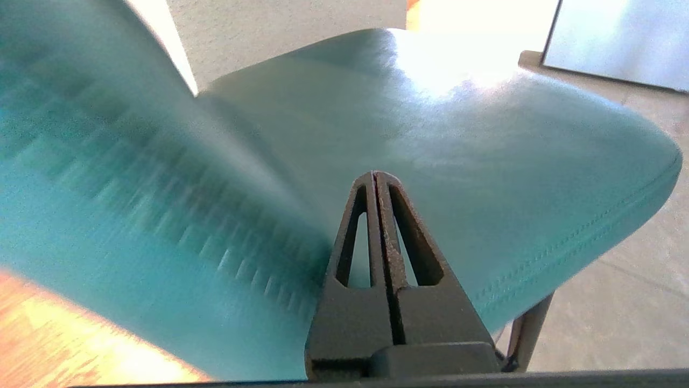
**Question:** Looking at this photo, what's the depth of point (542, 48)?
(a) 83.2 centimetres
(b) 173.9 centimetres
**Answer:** b

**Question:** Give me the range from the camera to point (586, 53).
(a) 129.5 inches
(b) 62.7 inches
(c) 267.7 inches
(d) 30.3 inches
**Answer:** b

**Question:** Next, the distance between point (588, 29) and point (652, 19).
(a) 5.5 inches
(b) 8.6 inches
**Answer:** b

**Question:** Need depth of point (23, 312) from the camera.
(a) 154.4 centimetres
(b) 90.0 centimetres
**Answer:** b

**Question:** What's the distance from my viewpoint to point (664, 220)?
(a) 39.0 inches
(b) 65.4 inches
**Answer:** a

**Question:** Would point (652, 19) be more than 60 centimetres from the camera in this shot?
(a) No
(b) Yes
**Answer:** b

